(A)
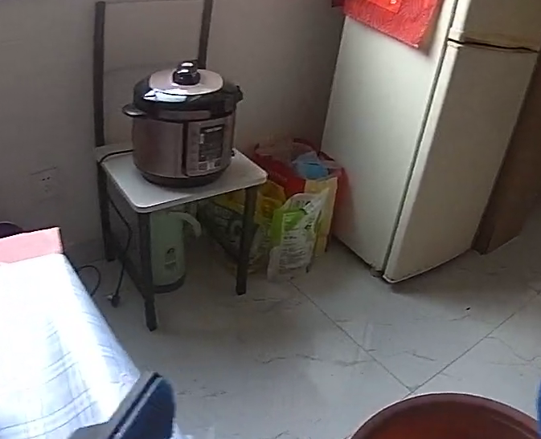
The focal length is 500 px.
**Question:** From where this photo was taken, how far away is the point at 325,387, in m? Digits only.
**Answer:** 1.30

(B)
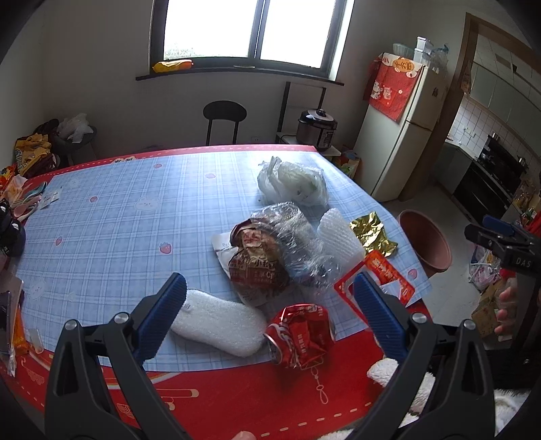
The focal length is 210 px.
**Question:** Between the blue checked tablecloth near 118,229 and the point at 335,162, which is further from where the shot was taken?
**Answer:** point at 335,162

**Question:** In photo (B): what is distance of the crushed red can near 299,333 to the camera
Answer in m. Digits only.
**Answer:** 0.27

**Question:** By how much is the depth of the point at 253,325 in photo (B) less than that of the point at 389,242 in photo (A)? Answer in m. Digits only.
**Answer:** 1.34

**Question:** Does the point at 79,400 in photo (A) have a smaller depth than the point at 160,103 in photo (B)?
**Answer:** Yes.

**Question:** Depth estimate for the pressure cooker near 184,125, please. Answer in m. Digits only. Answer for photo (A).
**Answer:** 1.15

